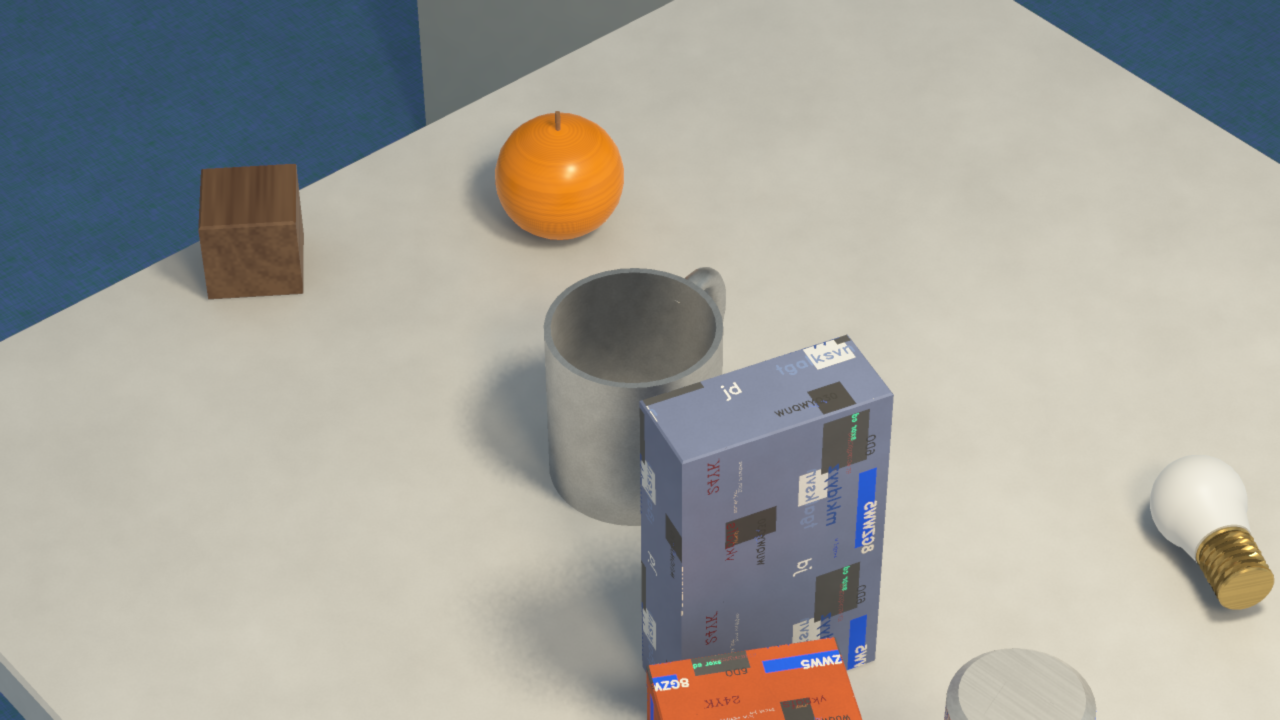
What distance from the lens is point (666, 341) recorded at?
1.304 meters

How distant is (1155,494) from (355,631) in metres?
0.348

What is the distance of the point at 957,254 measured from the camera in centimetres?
141.6

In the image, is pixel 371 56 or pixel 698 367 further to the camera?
pixel 371 56

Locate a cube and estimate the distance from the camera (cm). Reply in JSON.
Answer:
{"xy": [251, 231], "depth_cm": 136.8}

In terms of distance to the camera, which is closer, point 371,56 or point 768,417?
point 768,417

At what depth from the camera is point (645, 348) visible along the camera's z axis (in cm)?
131.0

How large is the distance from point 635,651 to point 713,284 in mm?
177

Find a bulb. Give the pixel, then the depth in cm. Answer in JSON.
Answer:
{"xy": [1212, 527], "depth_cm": 123.3}

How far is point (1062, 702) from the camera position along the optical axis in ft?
3.379

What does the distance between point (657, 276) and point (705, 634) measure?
18.9 centimetres

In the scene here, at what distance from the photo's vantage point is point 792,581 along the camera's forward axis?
3.821 ft

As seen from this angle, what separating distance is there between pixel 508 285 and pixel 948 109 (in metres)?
0.260

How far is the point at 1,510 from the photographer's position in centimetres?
129.2

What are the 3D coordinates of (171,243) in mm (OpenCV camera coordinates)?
(-452, -112, 2817)

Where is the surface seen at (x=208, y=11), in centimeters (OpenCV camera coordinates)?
(-45.8, -37.0, 309.8)

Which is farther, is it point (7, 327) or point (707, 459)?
point (7, 327)

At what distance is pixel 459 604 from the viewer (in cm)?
124.8

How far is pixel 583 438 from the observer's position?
49.42 inches
